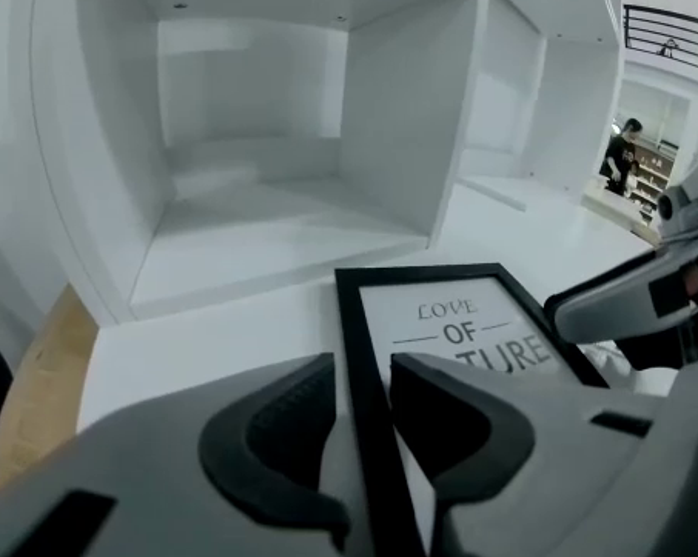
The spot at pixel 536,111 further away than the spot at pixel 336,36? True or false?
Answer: True.
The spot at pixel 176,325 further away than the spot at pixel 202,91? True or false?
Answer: False.
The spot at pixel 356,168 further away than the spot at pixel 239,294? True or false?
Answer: True.
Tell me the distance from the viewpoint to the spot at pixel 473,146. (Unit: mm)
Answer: Around 476mm.
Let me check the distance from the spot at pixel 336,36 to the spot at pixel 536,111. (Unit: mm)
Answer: Around 675mm.
